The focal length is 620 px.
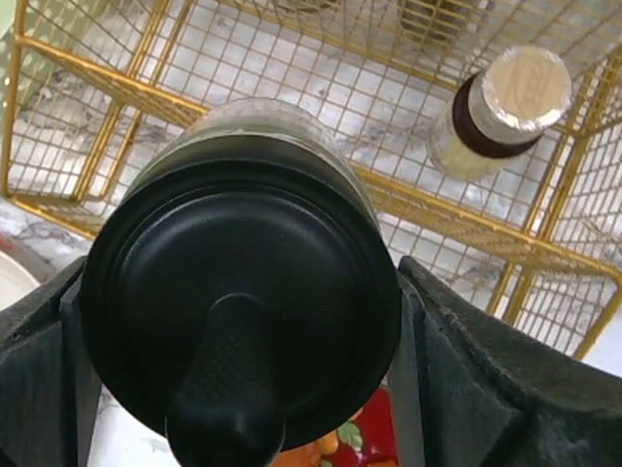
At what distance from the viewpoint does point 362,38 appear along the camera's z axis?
0.38 meters

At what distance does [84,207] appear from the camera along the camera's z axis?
398mm

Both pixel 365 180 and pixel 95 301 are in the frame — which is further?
pixel 365 180

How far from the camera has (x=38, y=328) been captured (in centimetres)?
9.9

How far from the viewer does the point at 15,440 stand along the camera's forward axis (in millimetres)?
86

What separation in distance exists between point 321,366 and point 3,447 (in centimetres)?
5.9

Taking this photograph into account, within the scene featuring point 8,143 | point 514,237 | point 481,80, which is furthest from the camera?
point 8,143

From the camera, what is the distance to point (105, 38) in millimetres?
397

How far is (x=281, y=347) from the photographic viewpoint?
0.392 feet

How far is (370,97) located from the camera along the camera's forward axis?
0.39m

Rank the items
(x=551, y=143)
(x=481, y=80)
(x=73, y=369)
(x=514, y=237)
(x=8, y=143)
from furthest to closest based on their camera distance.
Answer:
(x=551, y=143), (x=8, y=143), (x=514, y=237), (x=481, y=80), (x=73, y=369)

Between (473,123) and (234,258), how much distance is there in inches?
5.75

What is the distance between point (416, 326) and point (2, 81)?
334 mm

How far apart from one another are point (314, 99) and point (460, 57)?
9.3cm

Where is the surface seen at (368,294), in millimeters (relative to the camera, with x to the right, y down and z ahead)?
(11, 11, 120)

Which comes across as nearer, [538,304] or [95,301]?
[95,301]

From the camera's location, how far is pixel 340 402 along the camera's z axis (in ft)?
0.42

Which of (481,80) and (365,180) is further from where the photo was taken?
(365,180)

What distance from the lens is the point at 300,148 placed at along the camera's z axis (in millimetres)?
129

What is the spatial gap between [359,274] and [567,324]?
12.01 inches

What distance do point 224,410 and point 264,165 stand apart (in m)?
0.04

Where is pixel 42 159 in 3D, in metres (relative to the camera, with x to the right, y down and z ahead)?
(-0.176, -0.048, 0.395)

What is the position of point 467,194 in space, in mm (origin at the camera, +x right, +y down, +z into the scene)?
(95, -24, 383)
